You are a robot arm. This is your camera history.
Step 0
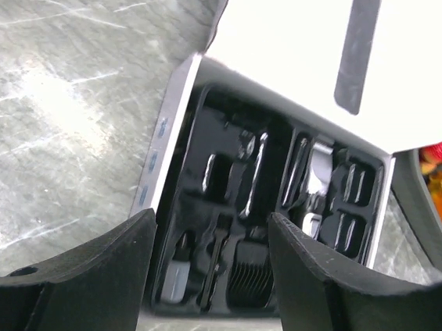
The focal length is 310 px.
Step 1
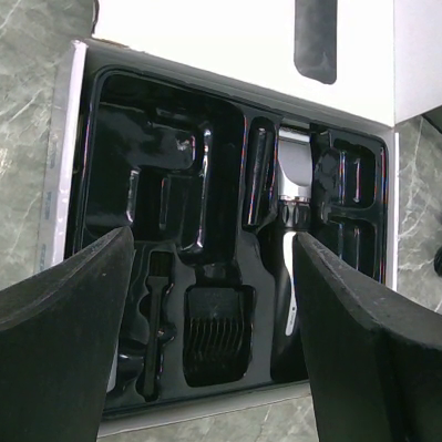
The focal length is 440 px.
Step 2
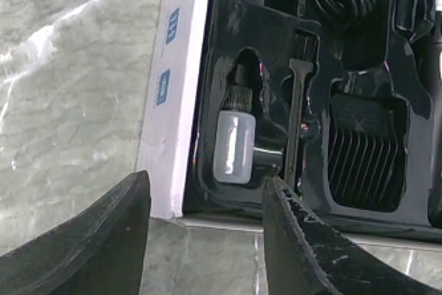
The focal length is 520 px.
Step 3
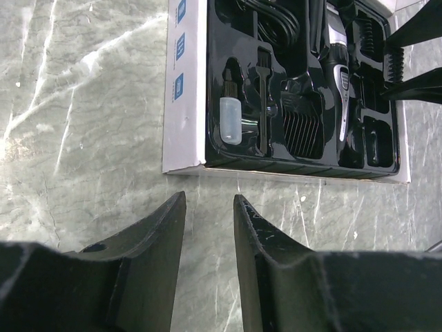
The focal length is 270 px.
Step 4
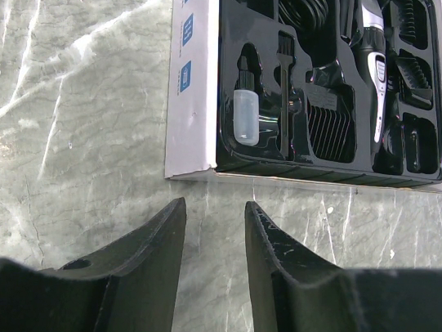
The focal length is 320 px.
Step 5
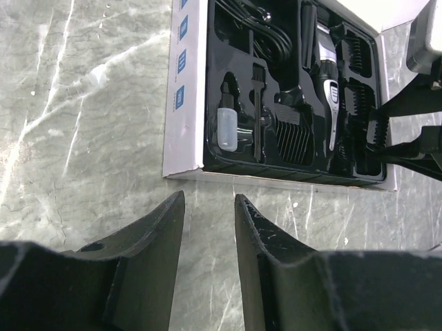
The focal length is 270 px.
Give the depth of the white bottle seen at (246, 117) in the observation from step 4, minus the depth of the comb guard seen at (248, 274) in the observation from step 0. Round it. -9 centimetres
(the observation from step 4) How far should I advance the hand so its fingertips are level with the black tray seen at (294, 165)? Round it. 4 centimetres
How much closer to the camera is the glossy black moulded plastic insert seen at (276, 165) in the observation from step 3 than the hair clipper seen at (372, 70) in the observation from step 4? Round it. 7 centimetres
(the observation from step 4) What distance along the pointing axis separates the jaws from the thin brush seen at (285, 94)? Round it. 9 centimetres
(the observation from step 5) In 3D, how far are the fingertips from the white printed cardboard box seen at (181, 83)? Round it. 10 centimetres
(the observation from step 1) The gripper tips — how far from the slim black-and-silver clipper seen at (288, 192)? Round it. 18 centimetres
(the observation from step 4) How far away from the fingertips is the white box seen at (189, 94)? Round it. 7 centimetres
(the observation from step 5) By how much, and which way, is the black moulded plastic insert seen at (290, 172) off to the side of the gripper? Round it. right: 6 centimetres
